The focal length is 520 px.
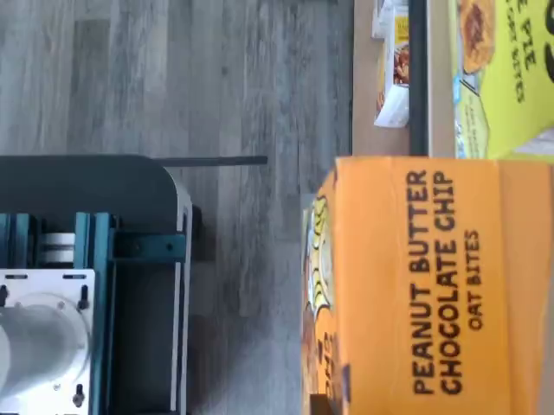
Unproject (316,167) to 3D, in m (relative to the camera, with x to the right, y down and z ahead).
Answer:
(0.067, -0.104, 1.087)

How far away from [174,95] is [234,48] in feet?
0.541

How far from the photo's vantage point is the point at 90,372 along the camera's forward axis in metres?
0.645

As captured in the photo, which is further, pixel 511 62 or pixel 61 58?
pixel 61 58

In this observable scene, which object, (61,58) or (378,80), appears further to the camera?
(61,58)

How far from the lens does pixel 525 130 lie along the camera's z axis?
0.241 m

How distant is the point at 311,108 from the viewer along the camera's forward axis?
3.635 ft

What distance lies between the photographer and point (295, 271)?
3.459 ft

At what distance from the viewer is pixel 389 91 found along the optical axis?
0.857 metres

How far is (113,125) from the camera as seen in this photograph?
112.8 cm

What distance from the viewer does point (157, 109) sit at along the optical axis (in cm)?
112.7

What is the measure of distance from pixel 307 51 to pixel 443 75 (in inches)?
32.74

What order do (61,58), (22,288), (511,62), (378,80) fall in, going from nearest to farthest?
1. (511,62)
2. (22,288)
3. (378,80)
4. (61,58)

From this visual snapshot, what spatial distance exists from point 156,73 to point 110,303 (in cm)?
62.3

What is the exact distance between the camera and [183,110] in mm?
1122

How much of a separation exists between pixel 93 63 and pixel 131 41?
95 millimetres

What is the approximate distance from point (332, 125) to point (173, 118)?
0.341 metres

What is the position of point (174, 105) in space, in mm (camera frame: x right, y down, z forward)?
(-237, -241, 1126)

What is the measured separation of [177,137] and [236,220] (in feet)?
0.722

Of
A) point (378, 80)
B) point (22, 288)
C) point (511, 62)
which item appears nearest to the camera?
point (511, 62)

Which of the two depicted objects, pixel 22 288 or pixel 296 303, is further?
pixel 296 303

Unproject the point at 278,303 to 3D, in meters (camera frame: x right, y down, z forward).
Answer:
(-0.012, 0.173, 1.046)

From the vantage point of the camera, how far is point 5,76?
1.160m
